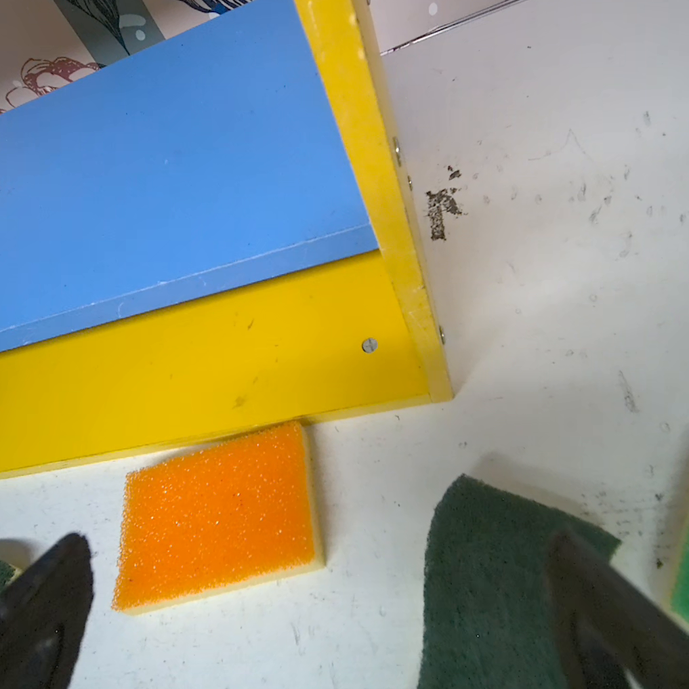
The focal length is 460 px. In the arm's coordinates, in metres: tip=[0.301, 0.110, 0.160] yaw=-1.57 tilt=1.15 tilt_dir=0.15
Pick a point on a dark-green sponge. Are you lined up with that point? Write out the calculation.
Dark-green sponge: at (481, 583)
Going straight down, the gripper lands at: (420, 618)
Error right in the image: about 0.027 m
Error up in the image: about 0.011 m
Image right, in the arm's axes = (cos(yaw), sin(yaw)) = (cos(-1.57), sin(-1.57)) = (0.001, -1.000)
Image up, in the arm's axes = (-sin(yaw), cos(yaw)) = (1.000, 0.001)
Move = error right * image right + error up * image up = 0.027 * (0.001, -1.000) + 0.011 * (1.000, 0.001) = (0.011, -0.027) m
Target = tip + move = (0.301, 0.110) + (0.011, -0.027) = (0.312, 0.083) m
Length of the move = sqrt(0.011^2 + (-0.027)^2) = 0.029 m
Lined up (within 0.02 m)? 0.029 >= 0.02, so no
